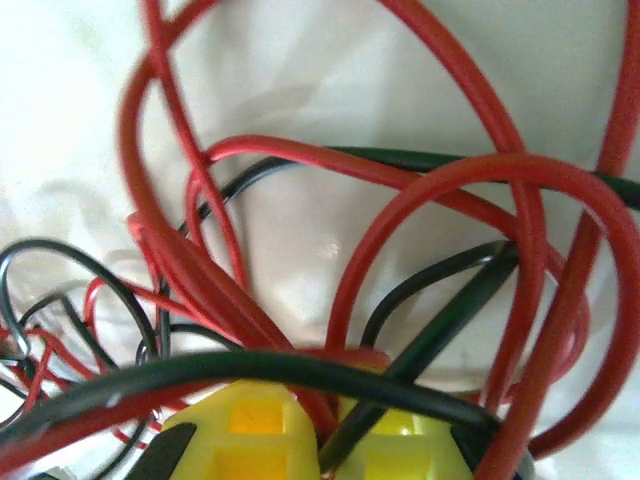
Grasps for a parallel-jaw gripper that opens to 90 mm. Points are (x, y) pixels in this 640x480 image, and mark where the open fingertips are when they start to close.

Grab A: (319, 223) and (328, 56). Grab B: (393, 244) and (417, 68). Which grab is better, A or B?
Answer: A

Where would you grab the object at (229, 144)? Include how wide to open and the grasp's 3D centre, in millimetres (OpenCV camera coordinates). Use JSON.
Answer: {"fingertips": [[304, 204], [311, 72]], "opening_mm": 28, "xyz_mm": [-2, -19, 78]}

